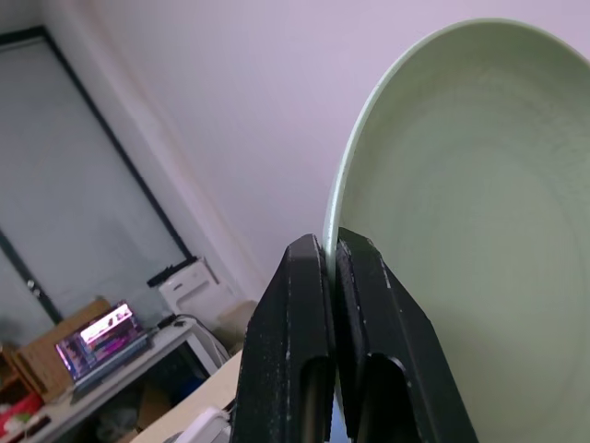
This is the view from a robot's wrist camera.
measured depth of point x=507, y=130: 6 inches.
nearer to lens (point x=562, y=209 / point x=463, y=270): Point x=463, y=270.
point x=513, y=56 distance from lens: 6 inches.
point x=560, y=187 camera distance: 6 inches.
